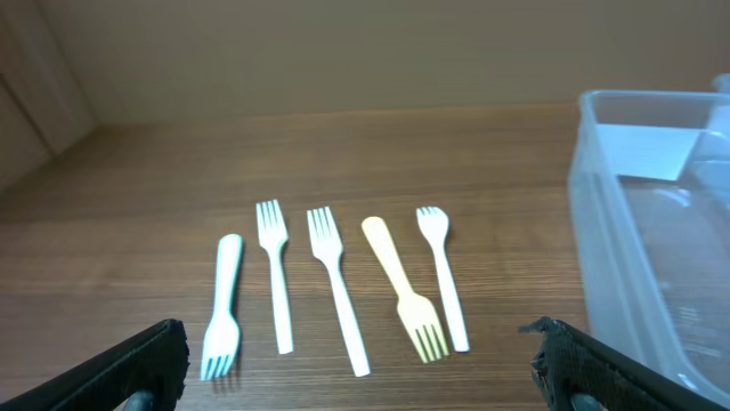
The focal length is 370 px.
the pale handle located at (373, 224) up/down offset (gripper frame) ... 10.8 centimetres down
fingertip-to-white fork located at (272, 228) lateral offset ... 9.7 centimetres left
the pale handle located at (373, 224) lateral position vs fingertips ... 0.7 centimetres right
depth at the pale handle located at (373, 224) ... 37.3 centimetres
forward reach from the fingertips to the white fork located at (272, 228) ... 26.2 centimetres
